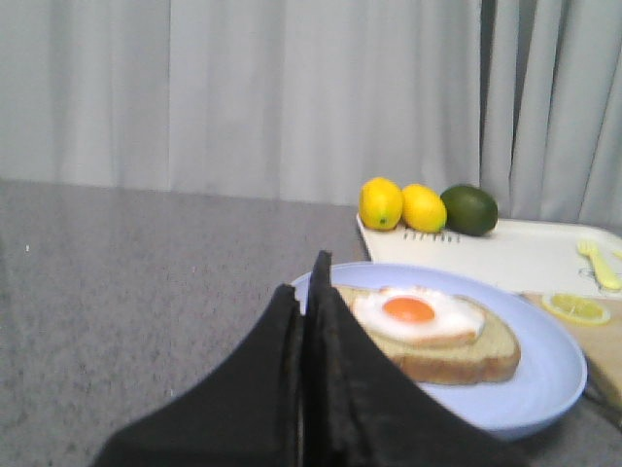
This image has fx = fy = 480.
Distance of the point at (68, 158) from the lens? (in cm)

78.1 cm.

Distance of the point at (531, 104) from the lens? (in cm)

77.8 cm.

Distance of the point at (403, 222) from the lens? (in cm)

72.5 cm.

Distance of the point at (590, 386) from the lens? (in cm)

34.9 cm.

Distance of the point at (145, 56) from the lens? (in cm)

73.3 cm.

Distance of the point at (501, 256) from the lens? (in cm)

61.5 cm.

